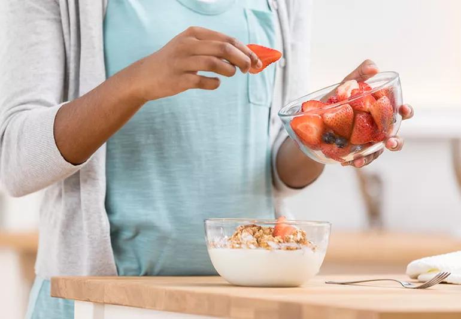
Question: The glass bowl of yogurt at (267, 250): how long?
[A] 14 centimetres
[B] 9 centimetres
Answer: A

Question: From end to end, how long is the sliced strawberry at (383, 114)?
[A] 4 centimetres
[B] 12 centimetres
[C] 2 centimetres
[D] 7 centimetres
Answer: A

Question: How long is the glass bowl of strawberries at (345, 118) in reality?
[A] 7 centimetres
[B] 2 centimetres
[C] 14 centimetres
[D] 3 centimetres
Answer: C

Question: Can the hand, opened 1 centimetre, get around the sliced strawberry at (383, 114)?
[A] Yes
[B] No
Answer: B

